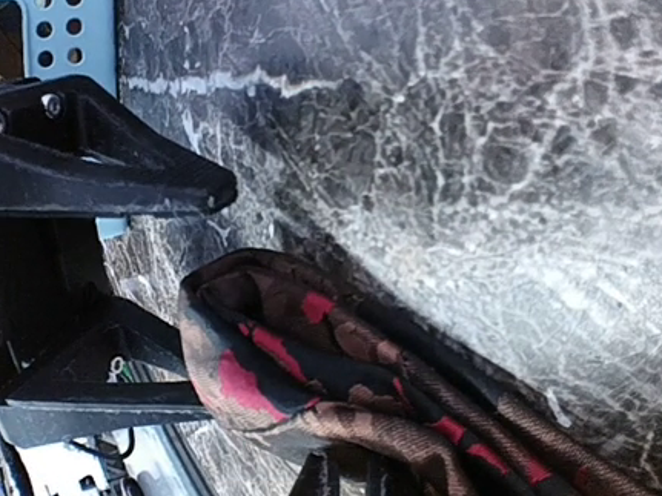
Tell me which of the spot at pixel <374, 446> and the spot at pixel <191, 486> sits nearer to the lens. the spot at pixel <374, 446>
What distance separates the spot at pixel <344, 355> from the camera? approx. 4.0 inches
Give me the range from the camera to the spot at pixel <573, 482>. approx. 2.6 inches
